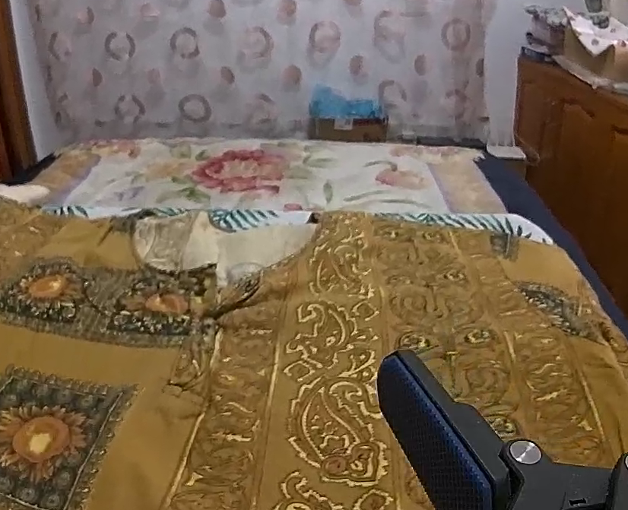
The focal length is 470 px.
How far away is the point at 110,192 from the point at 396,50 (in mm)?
1457

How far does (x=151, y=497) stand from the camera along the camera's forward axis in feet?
0.614

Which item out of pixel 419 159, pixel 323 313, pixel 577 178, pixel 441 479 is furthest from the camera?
pixel 577 178

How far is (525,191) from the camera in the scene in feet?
4.000

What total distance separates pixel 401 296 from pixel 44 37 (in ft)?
7.552

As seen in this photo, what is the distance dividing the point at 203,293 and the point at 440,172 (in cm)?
112.8

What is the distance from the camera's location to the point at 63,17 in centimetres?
179.9

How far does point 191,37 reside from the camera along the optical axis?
191.3cm

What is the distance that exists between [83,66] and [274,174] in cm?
137.6

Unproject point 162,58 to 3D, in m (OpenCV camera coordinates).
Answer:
(-0.671, -0.912, 1.950)

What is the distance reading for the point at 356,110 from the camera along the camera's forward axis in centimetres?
197.7

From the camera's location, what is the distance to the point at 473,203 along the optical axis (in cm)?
114.0

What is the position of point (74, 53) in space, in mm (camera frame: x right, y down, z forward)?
(-1124, -985, 1899)

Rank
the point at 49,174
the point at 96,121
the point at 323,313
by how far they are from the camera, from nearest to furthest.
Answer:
the point at 323,313 → the point at 49,174 → the point at 96,121

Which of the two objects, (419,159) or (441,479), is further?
(419,159)

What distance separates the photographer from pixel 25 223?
391 mm

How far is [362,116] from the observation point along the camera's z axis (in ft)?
6.367

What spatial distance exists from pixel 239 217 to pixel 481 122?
78.59 inches

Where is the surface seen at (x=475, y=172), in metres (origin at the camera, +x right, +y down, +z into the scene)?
(0.494, -0.231, 1.335)

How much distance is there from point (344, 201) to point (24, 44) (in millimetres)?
1871

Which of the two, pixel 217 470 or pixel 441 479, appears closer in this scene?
pixel 441 479

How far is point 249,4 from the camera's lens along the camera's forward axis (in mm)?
1856
